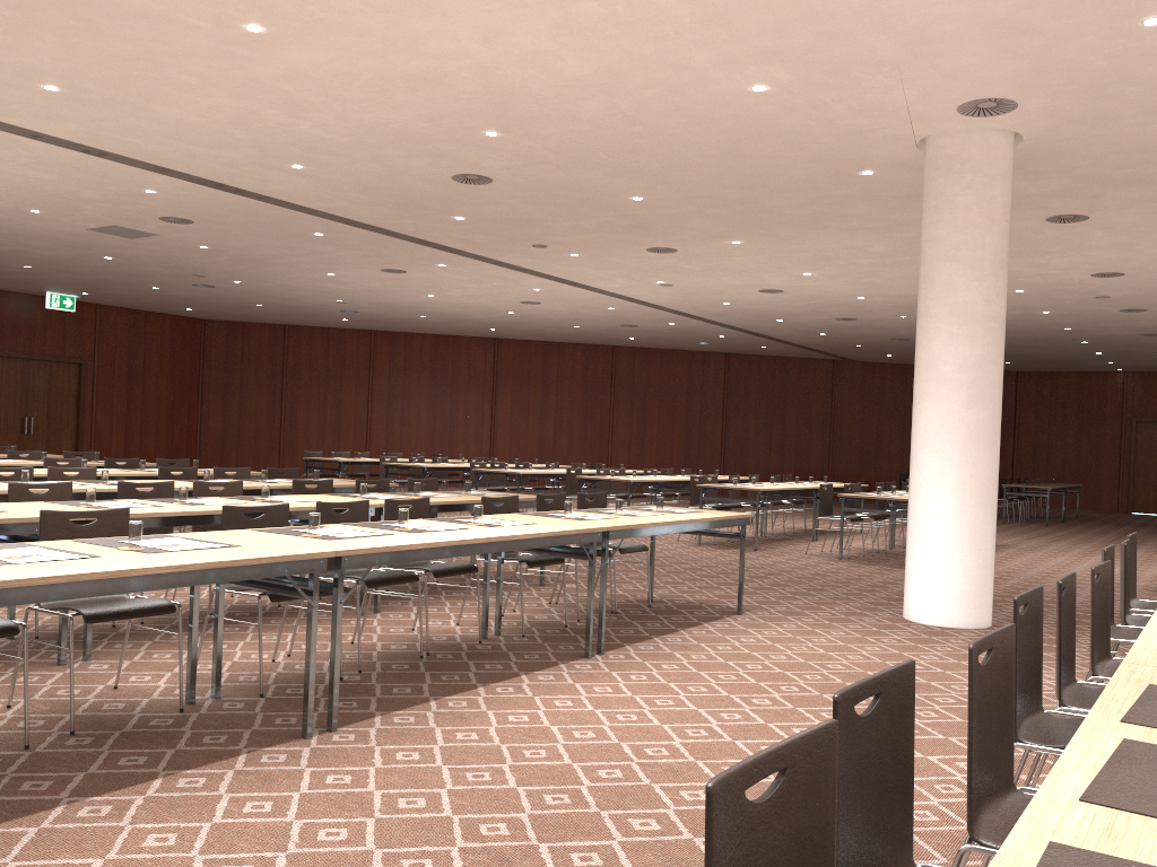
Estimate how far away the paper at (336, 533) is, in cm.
522.4
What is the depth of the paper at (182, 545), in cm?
441.4
